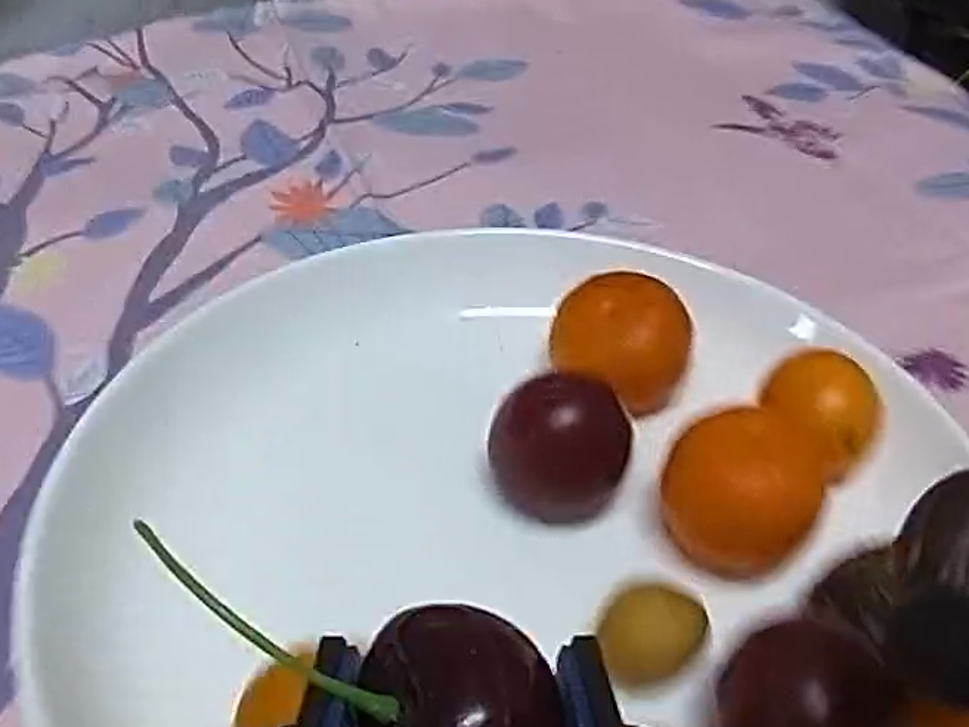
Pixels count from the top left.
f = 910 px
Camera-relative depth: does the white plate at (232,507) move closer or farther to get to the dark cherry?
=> closer
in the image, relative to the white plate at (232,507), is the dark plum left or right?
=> right
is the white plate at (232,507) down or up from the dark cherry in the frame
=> up
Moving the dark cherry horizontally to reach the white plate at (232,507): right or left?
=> left
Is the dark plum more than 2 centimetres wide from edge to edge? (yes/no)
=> Yes
